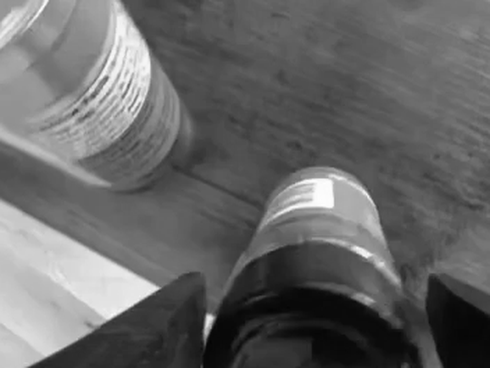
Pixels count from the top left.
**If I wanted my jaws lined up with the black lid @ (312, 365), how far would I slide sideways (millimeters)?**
left: 4

